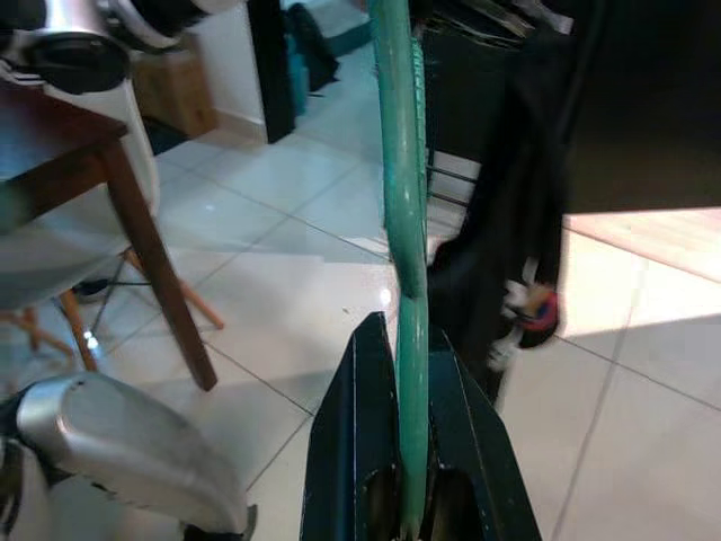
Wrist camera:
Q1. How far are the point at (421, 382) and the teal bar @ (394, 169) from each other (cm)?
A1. 3.2 cm

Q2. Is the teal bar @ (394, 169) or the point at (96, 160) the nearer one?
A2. the teal bar @ (394, 169)

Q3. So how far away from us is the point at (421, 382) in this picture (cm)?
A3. 6.8 cm

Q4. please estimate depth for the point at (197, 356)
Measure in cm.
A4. 101.5 cm

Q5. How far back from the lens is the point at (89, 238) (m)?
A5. 0.837 m

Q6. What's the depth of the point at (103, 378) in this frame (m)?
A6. 0.424 m

